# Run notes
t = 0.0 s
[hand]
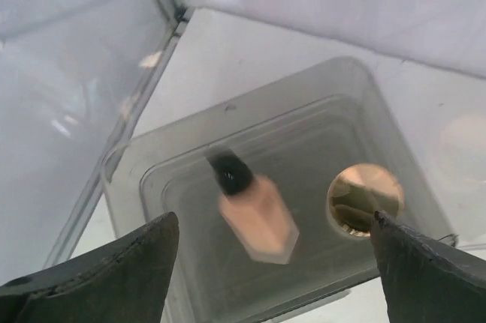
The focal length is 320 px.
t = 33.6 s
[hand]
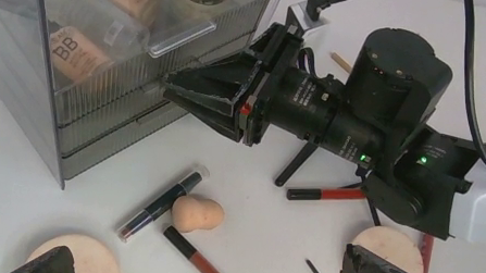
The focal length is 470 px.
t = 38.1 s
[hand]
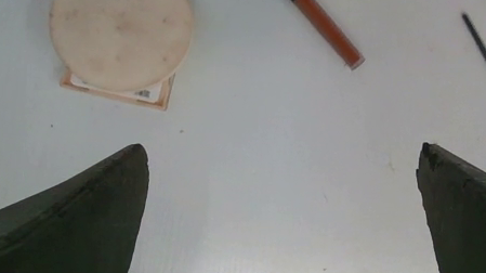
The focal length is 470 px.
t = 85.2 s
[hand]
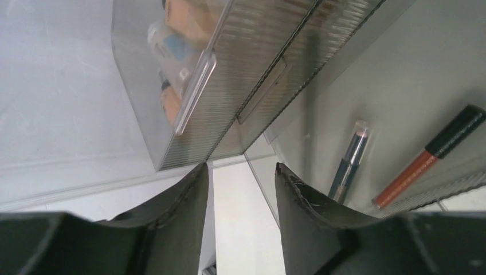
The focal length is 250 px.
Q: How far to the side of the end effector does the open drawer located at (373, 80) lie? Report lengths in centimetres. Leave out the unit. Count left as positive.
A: -11.5
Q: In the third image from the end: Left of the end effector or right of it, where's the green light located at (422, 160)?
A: right
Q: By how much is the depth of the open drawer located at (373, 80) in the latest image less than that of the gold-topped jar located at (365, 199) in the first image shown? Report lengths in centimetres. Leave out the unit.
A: 4.8
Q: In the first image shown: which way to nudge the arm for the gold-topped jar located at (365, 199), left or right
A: right
